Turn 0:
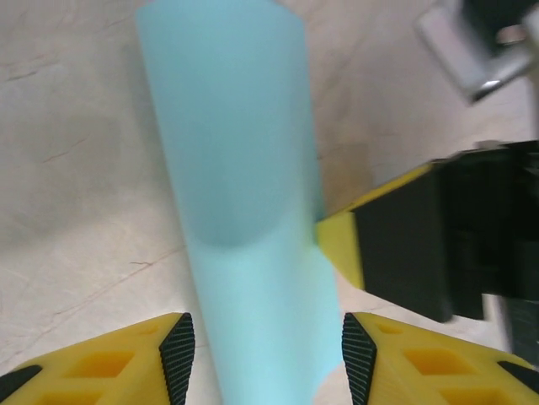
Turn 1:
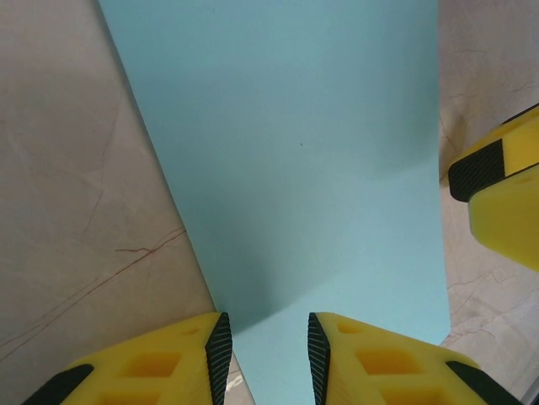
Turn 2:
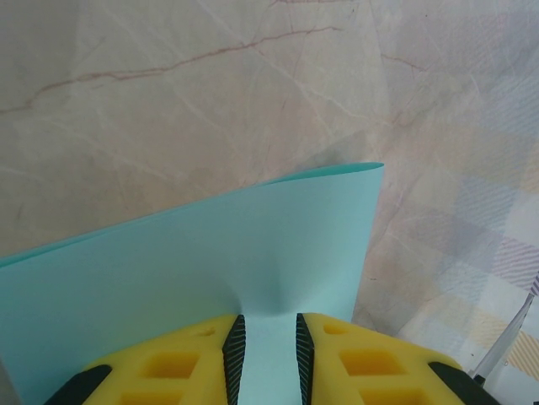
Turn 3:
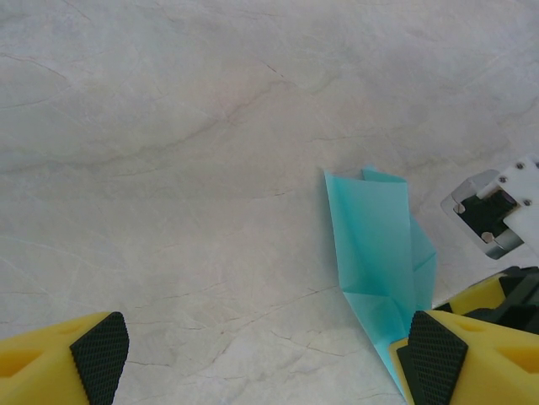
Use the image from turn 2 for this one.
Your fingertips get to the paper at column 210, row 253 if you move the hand 13 mm to the left, 29 mm up and 5 mm back.
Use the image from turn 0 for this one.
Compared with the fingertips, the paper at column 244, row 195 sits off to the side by 9 mm to the left.
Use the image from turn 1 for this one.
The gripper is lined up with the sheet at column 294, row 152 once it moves 8 mm to the right and 44 mm up.
